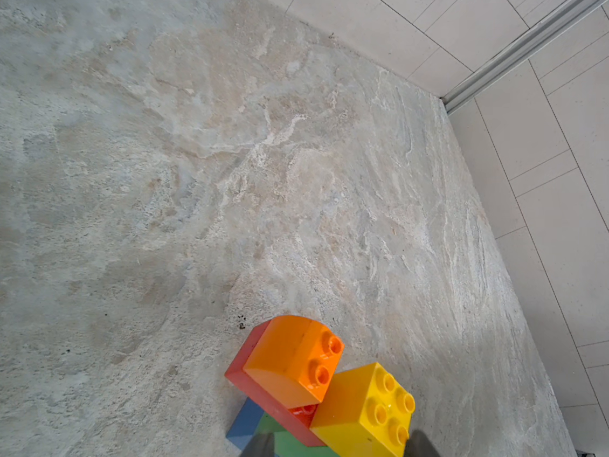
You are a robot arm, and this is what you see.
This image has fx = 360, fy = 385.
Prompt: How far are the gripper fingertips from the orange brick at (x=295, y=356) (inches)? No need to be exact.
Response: 3 in

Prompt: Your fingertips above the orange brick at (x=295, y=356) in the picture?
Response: no

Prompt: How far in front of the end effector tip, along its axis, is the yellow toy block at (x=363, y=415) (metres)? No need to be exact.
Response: 0.05 m

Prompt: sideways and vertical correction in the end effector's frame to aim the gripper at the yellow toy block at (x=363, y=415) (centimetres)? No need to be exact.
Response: 1 cm right, 5 cm down

